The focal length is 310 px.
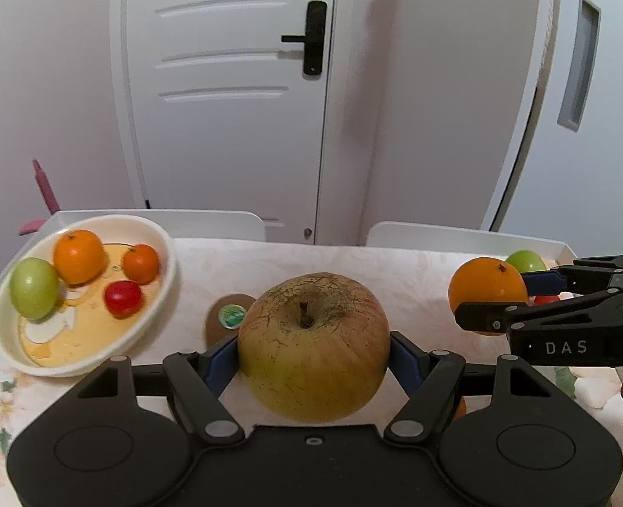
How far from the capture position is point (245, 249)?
316 mm

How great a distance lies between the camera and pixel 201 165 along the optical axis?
3.882ft

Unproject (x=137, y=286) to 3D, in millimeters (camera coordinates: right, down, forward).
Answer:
(-148, 26, 236)

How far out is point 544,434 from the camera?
46mm

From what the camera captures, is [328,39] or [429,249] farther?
[328,39]

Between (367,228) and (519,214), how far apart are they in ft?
2.765

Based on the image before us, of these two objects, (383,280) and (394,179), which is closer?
(383,280)

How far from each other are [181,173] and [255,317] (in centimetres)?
124.6

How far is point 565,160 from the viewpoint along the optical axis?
0.322 meters

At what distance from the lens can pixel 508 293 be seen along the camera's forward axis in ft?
0.561

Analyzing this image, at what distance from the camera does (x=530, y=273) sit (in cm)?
19.6

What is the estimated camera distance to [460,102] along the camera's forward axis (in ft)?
1.453

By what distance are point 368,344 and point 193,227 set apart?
25.3 centimetres

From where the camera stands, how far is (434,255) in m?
0.326

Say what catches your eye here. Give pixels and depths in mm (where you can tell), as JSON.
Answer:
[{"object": "cream plate", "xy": [167, 278], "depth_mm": 232}, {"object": "kiwi", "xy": [226, 316], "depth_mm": 205}, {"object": "green apple", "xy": [35, 287]}, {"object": "large yellow-brown apple", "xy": [315, 333], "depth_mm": 116}, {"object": "small red fruit", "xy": [546, 299]}]

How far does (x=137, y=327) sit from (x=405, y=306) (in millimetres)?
221

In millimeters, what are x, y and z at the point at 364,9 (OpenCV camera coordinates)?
(173, -821, 809)
